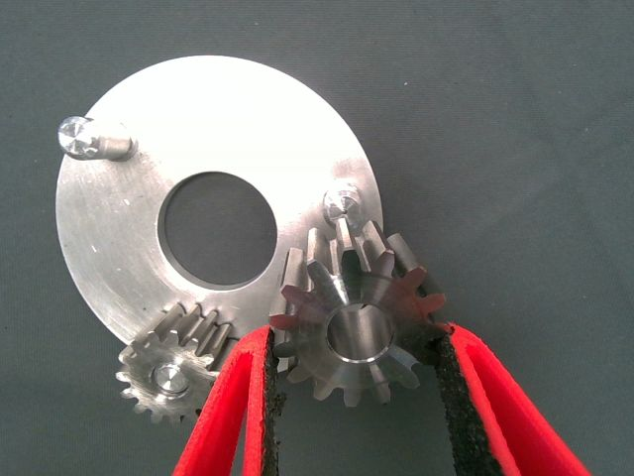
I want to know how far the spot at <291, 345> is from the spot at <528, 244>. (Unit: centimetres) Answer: roughly 12.9 cm
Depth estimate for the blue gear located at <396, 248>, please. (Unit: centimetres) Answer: no blue gear in view
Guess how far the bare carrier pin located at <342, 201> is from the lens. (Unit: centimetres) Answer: roughly 15.7 cm
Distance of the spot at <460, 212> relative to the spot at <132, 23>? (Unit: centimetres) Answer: roughly 15.8 cm
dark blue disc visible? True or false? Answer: false
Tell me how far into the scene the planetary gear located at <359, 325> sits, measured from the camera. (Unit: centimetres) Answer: roughly 9.2 cm
